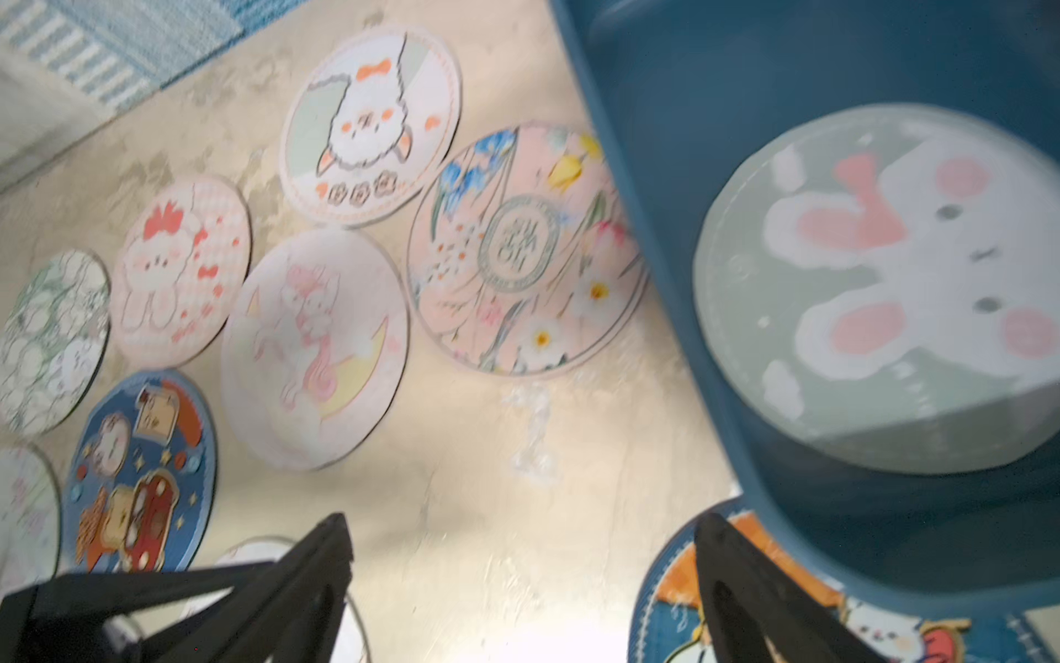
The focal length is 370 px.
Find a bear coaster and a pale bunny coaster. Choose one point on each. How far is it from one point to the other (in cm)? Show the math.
Bear coaster: at (676, 590), depth ≈ 19.9 cm
Pale bunny coaster: at (889, 287), depth ≈ 19.3 cm
Offset across the image ≈ 18.6 cm
Depth offset = 19.9 - 19.3 = 0.6 cm
Straight-line distance = √(offset across the image² + depth offset²) = √(18.6² + 0.6²) = 18.6 cm
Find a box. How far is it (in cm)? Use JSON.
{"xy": [717, 115], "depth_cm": 23.4}
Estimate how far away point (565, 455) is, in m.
0.23
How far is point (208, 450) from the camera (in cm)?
30.4
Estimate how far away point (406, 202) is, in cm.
29.7
